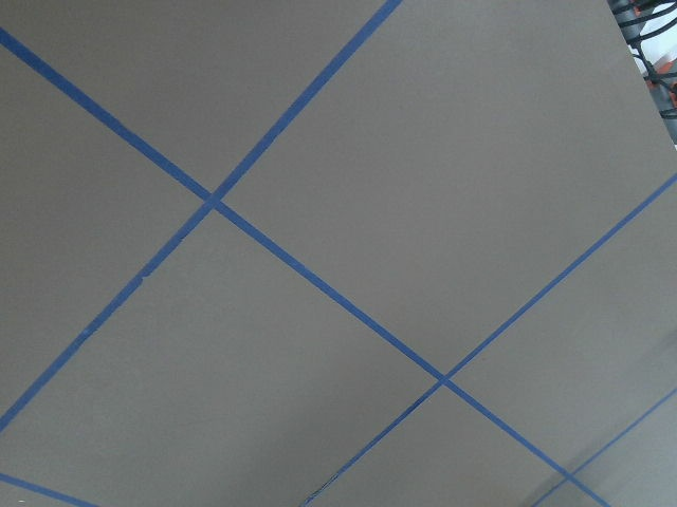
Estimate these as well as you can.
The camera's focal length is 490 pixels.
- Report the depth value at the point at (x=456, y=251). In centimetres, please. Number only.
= 56.7
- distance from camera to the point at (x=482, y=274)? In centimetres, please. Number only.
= 59.4
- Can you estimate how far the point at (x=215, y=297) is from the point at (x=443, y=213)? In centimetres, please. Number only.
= 26.0
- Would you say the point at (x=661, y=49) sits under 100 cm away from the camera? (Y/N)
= Y
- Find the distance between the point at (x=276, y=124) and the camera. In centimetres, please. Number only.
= 44.4
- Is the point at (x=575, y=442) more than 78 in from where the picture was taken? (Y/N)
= N
